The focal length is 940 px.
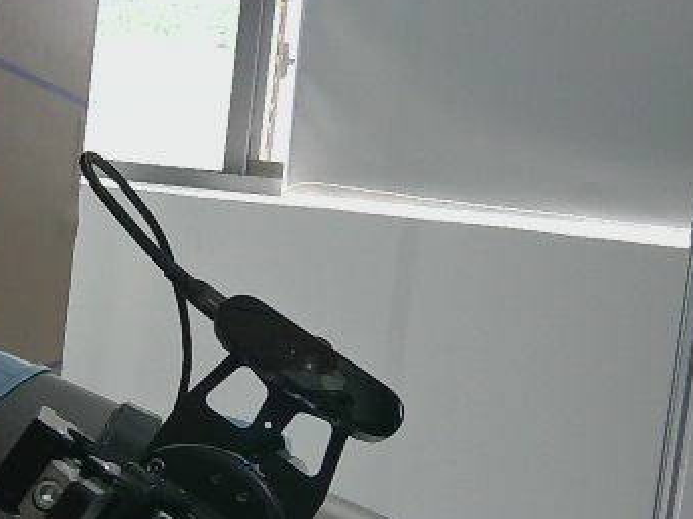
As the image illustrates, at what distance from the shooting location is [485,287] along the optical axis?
8.411ft

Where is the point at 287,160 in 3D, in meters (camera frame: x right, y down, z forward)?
(-0.165, -0.277, 2.627)

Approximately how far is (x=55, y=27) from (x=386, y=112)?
1463mm

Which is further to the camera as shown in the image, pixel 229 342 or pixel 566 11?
pixel 566 11

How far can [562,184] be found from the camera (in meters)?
2.61

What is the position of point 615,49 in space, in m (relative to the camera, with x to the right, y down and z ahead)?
(0.700, -0.553, 2.593)

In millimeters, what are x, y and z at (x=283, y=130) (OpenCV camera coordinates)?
(-185, -380, 2762)

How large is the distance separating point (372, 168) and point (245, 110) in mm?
446

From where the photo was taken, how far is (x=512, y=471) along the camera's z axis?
2.59 metres

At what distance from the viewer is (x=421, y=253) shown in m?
2.56

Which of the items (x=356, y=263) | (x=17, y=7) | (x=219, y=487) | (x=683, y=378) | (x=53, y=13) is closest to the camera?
(x=219, y=487)

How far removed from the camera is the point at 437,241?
2560 mm

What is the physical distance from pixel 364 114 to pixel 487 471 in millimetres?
1028

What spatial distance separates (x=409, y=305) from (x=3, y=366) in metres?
2.11

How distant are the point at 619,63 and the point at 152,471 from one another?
8.040ft

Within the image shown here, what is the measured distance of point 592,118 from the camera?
2.60 m

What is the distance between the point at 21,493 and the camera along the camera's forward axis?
29.4cm

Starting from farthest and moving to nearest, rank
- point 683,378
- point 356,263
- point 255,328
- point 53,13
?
point 356,263, point 683,378, point 53,13, point 255,328

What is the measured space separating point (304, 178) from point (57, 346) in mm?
1310

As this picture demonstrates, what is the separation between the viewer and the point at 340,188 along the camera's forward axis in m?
2.62

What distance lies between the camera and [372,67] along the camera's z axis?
2602 millimetres

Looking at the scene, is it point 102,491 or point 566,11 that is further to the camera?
point 566,11
